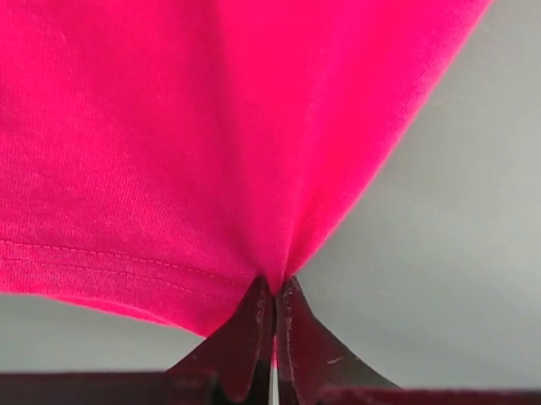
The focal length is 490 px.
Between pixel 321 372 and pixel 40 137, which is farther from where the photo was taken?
pixel 40 137

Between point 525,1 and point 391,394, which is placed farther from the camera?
point 525,1

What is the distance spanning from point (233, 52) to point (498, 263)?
0.09 meters

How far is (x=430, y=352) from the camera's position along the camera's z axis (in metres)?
0.17

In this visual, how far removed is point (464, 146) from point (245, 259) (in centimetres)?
6.5

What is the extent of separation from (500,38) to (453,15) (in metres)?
0.01

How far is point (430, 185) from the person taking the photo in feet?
0.39

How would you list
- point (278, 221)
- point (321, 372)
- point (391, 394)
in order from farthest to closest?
point (278, 221), point (321, 372), point (391, 394)

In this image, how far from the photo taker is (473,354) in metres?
0.17

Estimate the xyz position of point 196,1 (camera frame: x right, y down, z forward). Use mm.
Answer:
(-14, -39, 97)

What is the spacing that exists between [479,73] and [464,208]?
0.04m

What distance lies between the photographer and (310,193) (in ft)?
0.40

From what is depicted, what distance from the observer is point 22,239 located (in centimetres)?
13.8

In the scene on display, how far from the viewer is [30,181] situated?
12.5cm

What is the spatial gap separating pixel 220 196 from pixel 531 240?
0.275 feet

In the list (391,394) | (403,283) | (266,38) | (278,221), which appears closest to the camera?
(391,394)

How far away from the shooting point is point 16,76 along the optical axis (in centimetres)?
10.8

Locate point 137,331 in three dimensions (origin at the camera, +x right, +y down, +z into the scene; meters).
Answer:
(-0.049, 0.047, 0.178)

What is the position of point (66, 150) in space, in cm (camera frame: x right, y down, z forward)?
(-5.0, -1.3, 12.0)

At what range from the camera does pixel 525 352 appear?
17.1 centimetres

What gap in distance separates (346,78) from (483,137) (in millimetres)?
33

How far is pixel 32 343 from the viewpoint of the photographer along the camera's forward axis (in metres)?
0.19

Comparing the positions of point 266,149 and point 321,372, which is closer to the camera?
point 321,372
